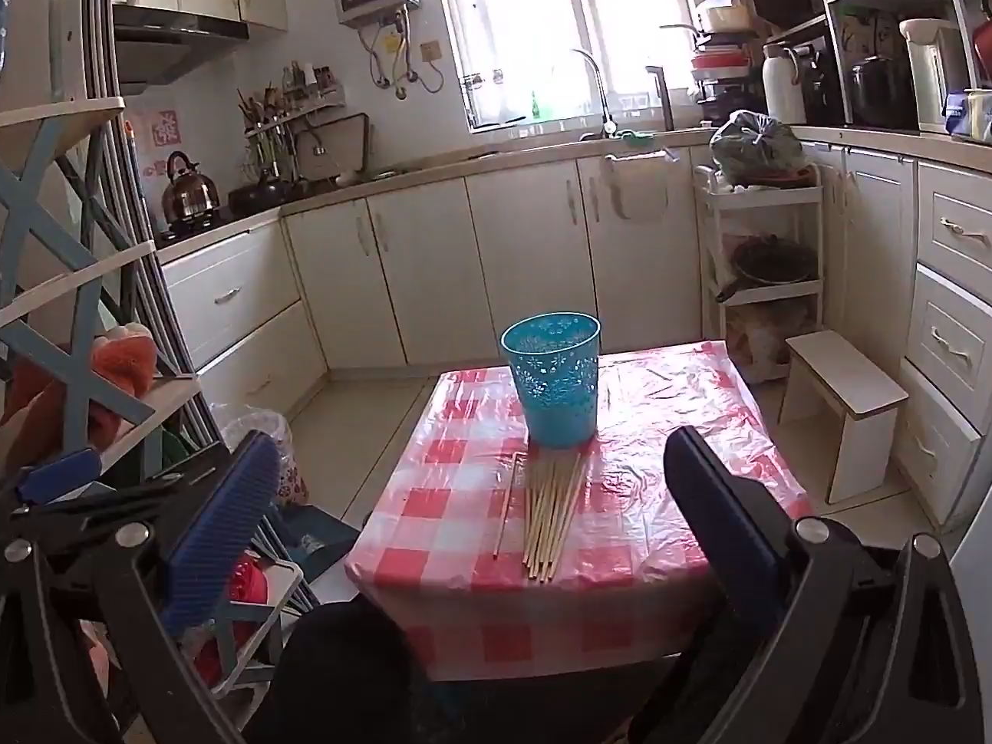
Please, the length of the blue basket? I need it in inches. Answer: Approx. 7.7 inches
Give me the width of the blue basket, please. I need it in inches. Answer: Approx. 4.4 inches
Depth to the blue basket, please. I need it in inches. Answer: Approx. 23.2 inches
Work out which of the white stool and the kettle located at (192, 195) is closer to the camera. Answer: The white stool
